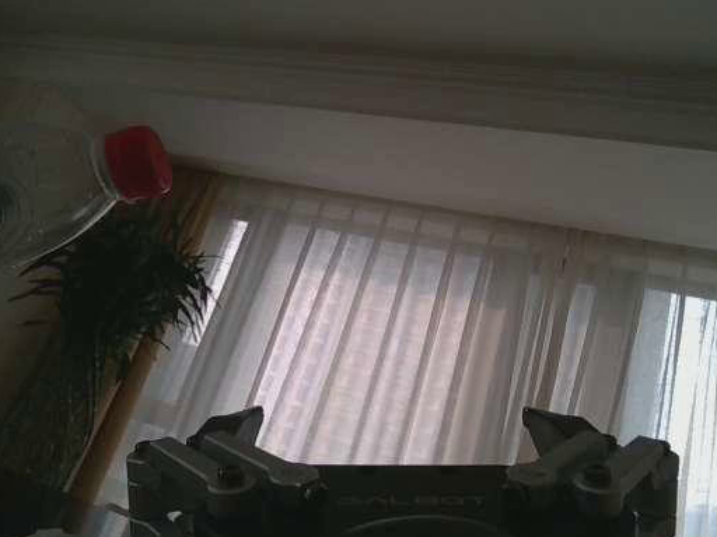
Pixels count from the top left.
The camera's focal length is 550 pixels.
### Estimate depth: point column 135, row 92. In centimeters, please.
261 centimeters.

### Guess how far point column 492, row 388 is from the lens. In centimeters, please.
251 centimeters.

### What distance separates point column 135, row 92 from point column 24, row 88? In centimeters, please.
69 centimeters.

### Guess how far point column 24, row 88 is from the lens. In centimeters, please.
283 centimeters.

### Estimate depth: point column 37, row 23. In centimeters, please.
278 centimeters.

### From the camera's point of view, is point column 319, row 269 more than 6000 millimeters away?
No.

